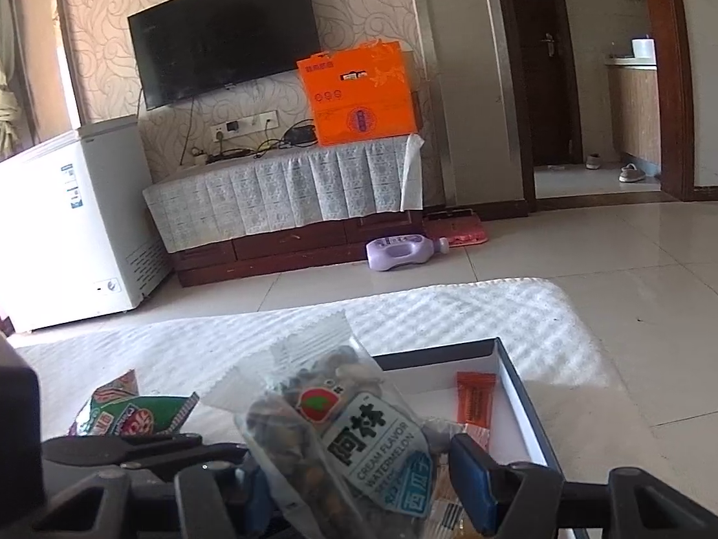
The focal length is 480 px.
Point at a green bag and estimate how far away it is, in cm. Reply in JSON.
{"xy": [132, 412], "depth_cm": 35.1}
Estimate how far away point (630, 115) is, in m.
2.659
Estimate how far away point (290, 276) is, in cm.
199.7
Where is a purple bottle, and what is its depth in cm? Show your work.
Position in the image: (404, 252)
Edge pixels: (367, 257), (447, 240)
Size in pixels = √((447 - 367)² + (257 - 240)²) = 82 px
Actual size ≈ 32.8 cm
Distance = focal length × actual size / size in pixels = 480 × 32.8 / 82 = 192.0 cm
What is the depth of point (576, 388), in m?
0.364
